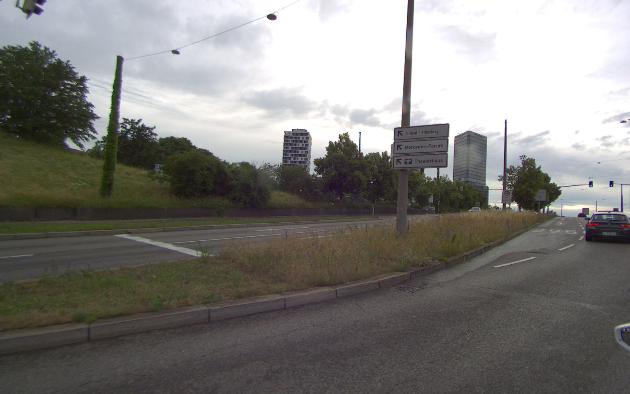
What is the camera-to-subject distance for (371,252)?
25.8 ft

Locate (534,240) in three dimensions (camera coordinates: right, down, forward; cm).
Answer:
(989, 178, 1473)

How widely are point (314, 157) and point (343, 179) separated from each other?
583 centimetres

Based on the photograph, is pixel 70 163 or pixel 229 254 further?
pixel 70 163

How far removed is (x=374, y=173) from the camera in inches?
2117

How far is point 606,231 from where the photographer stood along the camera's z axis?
48.0ft

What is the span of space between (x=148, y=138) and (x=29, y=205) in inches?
1709

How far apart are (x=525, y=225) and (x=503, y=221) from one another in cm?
614

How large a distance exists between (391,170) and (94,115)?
41906 mm

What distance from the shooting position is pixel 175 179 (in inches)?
1089

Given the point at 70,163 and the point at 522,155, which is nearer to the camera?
the point at 70,163

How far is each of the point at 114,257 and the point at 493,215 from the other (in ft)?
72.4

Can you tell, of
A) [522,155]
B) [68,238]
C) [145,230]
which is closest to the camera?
[68,238]

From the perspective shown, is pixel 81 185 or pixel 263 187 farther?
pixel 263 187

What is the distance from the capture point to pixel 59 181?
77.7 ft

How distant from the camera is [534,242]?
1392cm

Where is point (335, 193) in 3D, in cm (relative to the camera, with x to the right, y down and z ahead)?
(248, -75, 4426)

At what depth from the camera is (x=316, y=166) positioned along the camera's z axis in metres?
48.1

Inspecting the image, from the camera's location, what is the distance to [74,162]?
1105 inches

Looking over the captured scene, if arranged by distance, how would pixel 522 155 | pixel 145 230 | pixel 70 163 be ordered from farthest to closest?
pixel 522 155
pixel 70 163
pixel 145 230

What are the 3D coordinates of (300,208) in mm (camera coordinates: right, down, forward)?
(-1970, 1059, 37714)

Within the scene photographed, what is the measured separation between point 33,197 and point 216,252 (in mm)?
18937

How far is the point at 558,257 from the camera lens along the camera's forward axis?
31.9 ft
